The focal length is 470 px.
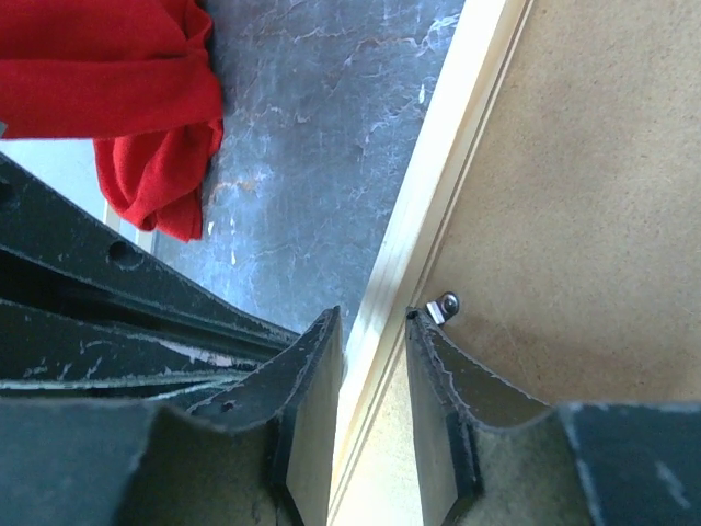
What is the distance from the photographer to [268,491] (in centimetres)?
5.7

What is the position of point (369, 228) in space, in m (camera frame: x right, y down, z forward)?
(0.008, -0.014, 0.191)

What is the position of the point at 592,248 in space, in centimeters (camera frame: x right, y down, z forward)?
(5.6, -0.3, 10.7)

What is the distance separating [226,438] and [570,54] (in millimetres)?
117

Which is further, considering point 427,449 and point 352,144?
point 352,144

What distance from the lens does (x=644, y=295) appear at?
97mm

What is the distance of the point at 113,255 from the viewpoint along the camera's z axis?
0.139 metres

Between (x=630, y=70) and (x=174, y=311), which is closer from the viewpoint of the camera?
(x=630, y=70)

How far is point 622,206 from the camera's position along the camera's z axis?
10.2 cm

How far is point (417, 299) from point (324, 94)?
0.385 feet

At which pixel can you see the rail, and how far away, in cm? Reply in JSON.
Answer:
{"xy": [454, 121], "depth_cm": 13.2}

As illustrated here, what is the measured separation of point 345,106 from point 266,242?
0.306 ft

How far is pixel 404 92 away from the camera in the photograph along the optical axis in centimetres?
17.5

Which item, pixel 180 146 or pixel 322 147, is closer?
pixel 322 147

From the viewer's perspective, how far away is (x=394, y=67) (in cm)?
18.0

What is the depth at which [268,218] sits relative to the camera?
0.264 m

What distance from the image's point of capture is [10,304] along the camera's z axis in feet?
0.385

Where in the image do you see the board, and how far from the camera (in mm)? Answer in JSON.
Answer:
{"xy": [662, 197], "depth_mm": 96}

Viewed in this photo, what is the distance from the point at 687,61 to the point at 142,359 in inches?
5.92
